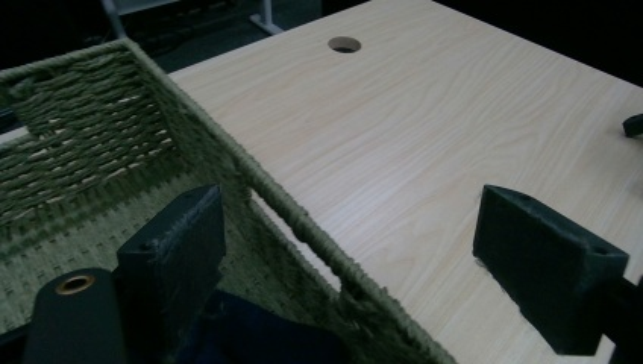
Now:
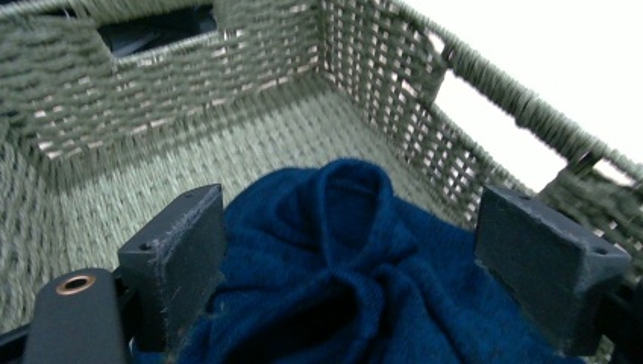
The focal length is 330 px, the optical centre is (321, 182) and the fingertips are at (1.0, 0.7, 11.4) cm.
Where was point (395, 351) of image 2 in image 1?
out of view
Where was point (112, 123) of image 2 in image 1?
out of view
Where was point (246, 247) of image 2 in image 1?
out of view
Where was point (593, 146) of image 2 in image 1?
[348, 269]
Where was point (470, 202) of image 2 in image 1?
[304, 293]
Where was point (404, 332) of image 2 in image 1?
out of view
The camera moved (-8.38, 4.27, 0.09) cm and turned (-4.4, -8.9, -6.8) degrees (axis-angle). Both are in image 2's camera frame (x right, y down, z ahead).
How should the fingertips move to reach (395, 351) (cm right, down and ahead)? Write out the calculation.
In image 1: out of view, so can't triangulate
Depth ≈ 14.5 cm
Right of the camera = (x - centre x) · depth / focal length = (395 - 321) · 14.5 / 330 = 3.3 cm
Down from the camera = (y - centre y) · depth / focal length = (351 - 182) · 14.5 / 330 = 7.4 cm
From the fingertips = (right, down, depth) - fingertips = (3.3, 7.4, 14.5) - (1.0, 0.7, 11.4) = (2.3, 6.7, 3.1) cm
Would the fingertips close on that exact spot? no
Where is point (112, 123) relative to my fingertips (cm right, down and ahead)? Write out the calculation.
In image 1: out of view, so can't triangulate
Depth ≈ 27.0 cm
Right of the camera = (x - centre x) · depth / focal length = (112 - 321) · 27.0 / 330 = -17.1 cm
Down from the camera = (y - centre y) · depth / focal length = (123 - 182) · 27.0 / 330 = -4.8 cm
From the fingertips = (right, down, depth) - fingertips = (-17.1, -4.8, 27.0) - (1.0, 0.7, 11.4) = (-18.1, -5.5, 15.6) cm
Would the fingertips close on that exact spot? no
